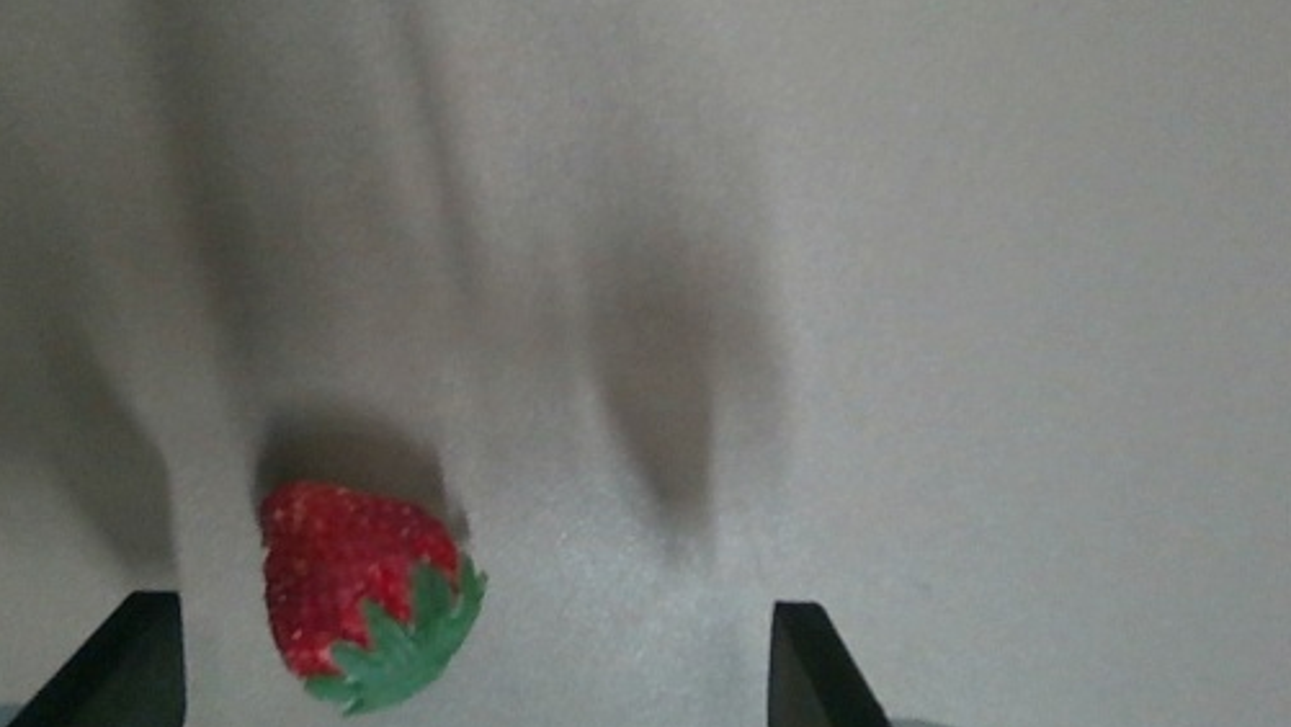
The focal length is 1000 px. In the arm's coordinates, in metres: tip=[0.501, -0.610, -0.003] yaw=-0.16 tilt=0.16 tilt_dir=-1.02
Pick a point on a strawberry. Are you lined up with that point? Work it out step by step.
Strawberry: at (369, 589)
Spot straight below the gripper: (477, 640)
Offset right in the image ≈ -0.015 m
Offset up in the image ≈ 0.024 m
Image right, in the arm's axes = (cos(yaw), sin(yaw)) = (cos(-0.16), sin(-0.16)) = (0.987, -0.159)
Image up, in the arm's axes = (-sin(yaw), cos(yaw)) = (0.159, 0.987)
Move = offset right × image right + offset up × image up = -0.015 × (0.987, -0.159) + 0.024 × (0.159, 0.987) = (-0.011, 0.026) m
New position = tip + move = (0.501, -0.610) + (-0.011, 0.026) = (0.490, -0.584) m
Distance to move = √((-0.011)² + 0.026²) = 0.028 m
Lined up (within 0.02 m)? 0.028 ≥ 0.02, so no
